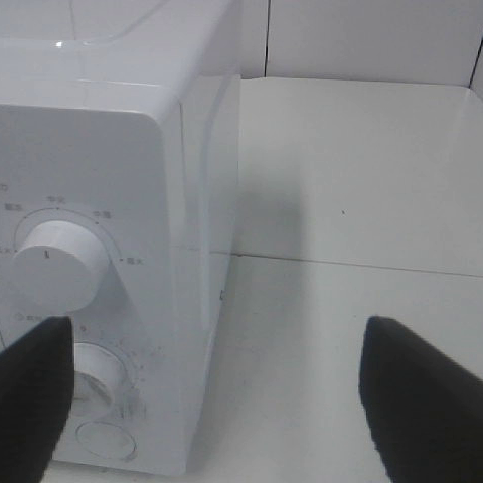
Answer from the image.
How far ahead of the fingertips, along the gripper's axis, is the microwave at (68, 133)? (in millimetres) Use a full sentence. The microwave at (68, 133) lies ahead of the gripper tips, along the gripper axis, by 93 mm.
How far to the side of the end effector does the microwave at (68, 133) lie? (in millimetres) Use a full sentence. To be in line with the microwave at (68, 133), the fingertips should slide 56 mm to the left.
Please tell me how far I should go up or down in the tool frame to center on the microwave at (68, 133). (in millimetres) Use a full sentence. In the wrist camera image, the vertical offset of the microwave at (68, 133) from the gripper's pointing line is 35 mm up.
